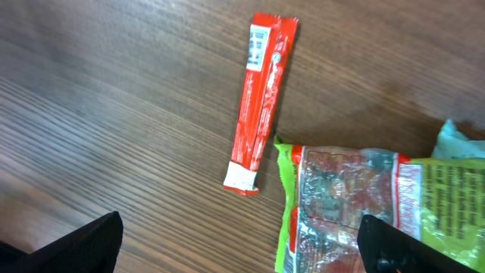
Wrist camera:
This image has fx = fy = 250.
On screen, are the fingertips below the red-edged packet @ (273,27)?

yes

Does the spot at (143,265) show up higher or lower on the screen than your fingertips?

lower

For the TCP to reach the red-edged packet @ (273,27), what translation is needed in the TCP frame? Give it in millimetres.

right 25, up 69 and forward 131

